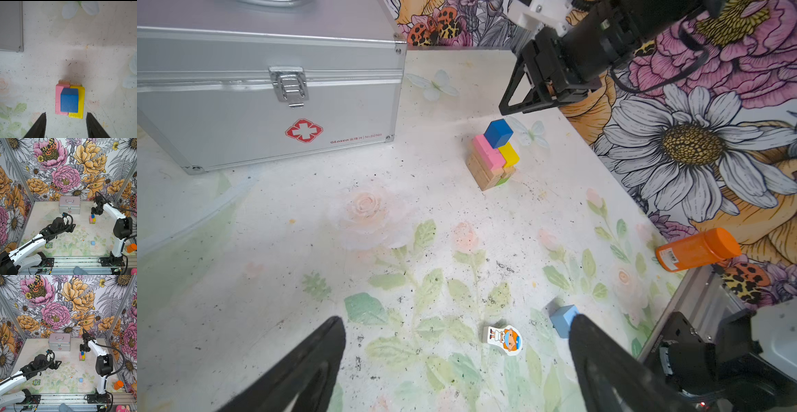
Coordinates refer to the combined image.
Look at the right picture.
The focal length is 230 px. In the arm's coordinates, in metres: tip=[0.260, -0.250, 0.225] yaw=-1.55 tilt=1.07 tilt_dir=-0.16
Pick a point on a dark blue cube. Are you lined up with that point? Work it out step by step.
Dark blue cube: at (498, 132)
Where the gripper would land, going straight down: (395, 351)
Gap right in the picture ≈ 0.110 m
Gap up in the picture ≈ 0.273 m
Picture right, in the arm's axes = (cos(yaw), sin(yaw)) = (cos(-1.55), sin(-1.55)) = (0.021, -1.000)
Picture up, in the arm's axes = (-sin(yaw), cos(yaw)) = (1.000, 0.021)
Move = gap right · picture right + gap up · picture up = 0.110 · (0.021, -1.000) + 0.273 · (1.000, 0.021) = (0.275, -0.104) m
Goal = tip + move = (0.260, -0.250) + (0.275, -0.104) = (0.535, -0.354) m
Length of the move = √(0.275² + (-0.104)²) = 0.294 m
Lined up (within 0.02 m)? 0.294 ≥ 0.02, so no
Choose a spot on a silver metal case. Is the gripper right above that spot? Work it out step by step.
Silver metal case: at (262, 89)
Where the gripper would land, going straight down: (395, 351)
Gap right in the picture ≈ -0.176 m
Gap up in the picture ≈ 0.209 m
Picture right, in the arm's axes = (cos(yaw), sin(yaw)) = (cos(-1.55), sin(-1.55)) = (0.021, -1.000)
Picture up, in the arm's axes = (-sin(yaw), cos(yaw)) = (1.000, 0.021)
Move = gap right · picture right + gap up · picture up = -0.176 · (0.021, -1.000) + 0.209 · (1.000, 0.021) = (0.205, 0.180) m
Goal = tip + move = (0.260, -0.250) + (0.205, 0.180) = (0.465, -0.070) m
Length of the move = √(0.205² + 0.180²) = 0.273 m
Lined up (within 0.02 m)? 0.273 ≥ 0.02, so no
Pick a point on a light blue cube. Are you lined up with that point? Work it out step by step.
Light blue cube: at (561, 320)
Where the gripper would land, going straight down: (395, 351)
Gap right in the picture ≈ 0.221 m
Gap up in the picture ≈ 0.034 m
Picture right, in the arm's axes = (cos(yaw), sin(yaw)) = (cos(-1.55), sin(-1.55)) = (0.021, -1.000)
Picture up, in the arm's axes = (-sin(yaw), cos(yaw)) = (1.000, 0.021)
Move = gap right · picture right + gap up · picture up = 0.221 · (0.021, -1.000) + 0.034 · (1.000, 0.021) = (0.039, -0.220) m
Goal = tip + move = (0.260, -0.250) + (0.039, -0.220) = (0.299, -0.470) m
Length of the move = √(0.039² + (-0.220)²) = 0.223 m
Lined up (within 0.02 m)? 0.223 ≥ 0.02, so no
